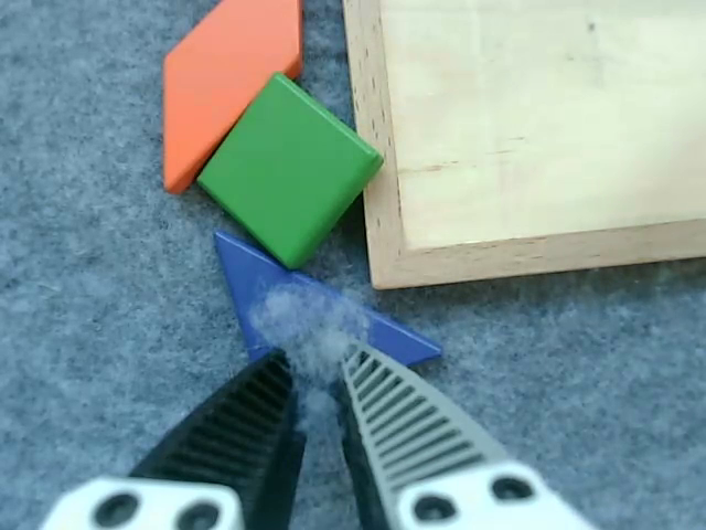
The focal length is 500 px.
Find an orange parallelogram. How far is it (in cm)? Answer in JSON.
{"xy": [227, 84], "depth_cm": 12.6}
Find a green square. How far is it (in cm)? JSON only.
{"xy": [289, 167], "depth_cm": 11.9}
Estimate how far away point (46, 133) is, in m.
0.136
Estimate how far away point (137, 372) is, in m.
0.131
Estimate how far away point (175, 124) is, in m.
0.127
